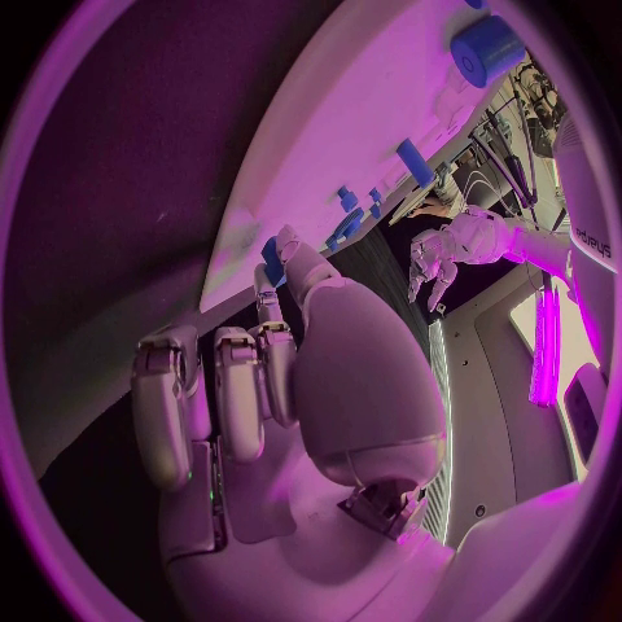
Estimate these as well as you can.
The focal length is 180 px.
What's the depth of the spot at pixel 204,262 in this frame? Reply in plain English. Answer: The spot at pixel 204,262 sits 11.3 cm from the camera.
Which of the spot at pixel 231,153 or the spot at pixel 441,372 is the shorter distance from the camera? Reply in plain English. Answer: Of the spot at pixel 231,153 and the spot at pixel 441,372, the one in front from the camera's view is the spot at pixel 231,153.
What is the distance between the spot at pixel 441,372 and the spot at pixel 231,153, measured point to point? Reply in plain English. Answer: Measured in 3D, the distance from the spot at pixel 441,372 to the spot at pixel 231,153 is 227.8 cm.
